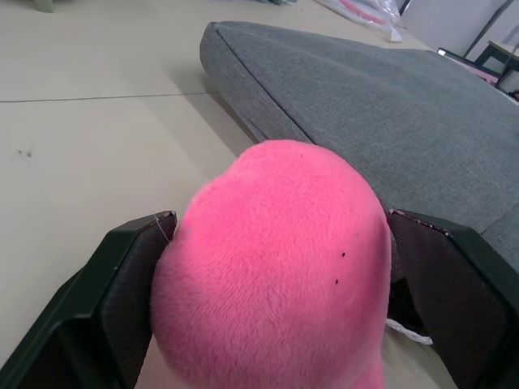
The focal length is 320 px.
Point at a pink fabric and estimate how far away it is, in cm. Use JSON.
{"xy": [271, 293], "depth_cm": 7.4}
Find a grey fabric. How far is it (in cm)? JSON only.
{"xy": [427, 133], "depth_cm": 19.1}
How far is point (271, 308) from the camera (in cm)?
7.3
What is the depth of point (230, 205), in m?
0.090
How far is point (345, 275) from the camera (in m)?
0.082
